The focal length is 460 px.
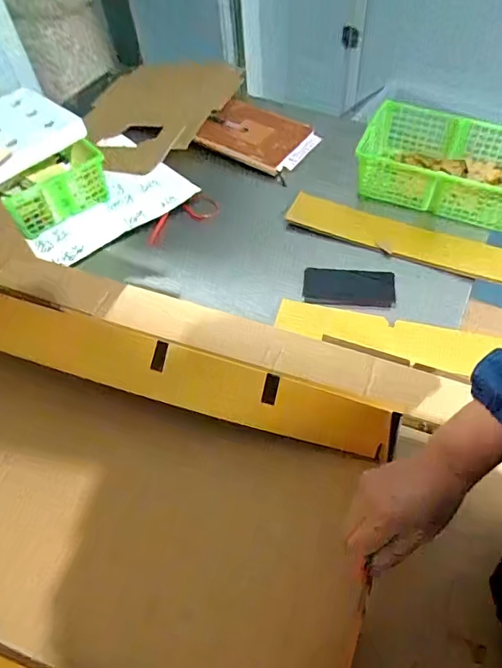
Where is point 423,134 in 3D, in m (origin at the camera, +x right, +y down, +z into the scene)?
(0.381, -0.437, 1.000)

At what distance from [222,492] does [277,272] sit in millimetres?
433

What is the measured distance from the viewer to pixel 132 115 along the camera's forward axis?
1528 mm

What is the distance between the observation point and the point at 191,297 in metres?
0.83

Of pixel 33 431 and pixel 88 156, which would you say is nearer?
pixel 33 431

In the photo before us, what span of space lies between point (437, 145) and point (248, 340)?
64.3 cm

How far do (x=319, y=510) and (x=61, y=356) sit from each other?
1.266ft

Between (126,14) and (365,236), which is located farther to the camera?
(126,14)

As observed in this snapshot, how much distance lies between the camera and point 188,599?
54.9cm

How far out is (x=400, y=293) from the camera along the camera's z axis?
2.724 ft

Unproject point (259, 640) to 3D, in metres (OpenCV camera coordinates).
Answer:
(0.011, 0.362, 0.532)

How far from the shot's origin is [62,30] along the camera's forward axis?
79.27 inches

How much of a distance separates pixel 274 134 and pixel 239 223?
21.5cm

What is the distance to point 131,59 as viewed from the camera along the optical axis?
99.14 inches

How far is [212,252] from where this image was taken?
2.931 feet

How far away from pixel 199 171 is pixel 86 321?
49.7 centimetres

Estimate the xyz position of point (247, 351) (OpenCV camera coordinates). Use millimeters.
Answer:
(-3, 25, 653)

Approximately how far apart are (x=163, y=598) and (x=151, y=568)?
0.04 m

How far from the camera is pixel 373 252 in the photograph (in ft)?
2.70

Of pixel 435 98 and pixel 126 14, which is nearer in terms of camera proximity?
pixel 435 98

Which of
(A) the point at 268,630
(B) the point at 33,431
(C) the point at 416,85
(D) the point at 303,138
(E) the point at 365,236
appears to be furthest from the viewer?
(C) the point at 416,85

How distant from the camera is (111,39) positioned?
229.5 centimetres

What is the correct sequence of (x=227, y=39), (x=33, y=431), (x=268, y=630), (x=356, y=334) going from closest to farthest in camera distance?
(x=268, y=630) < (x=33, y=431) < (x=356, y=334) < (x=227, y=39)
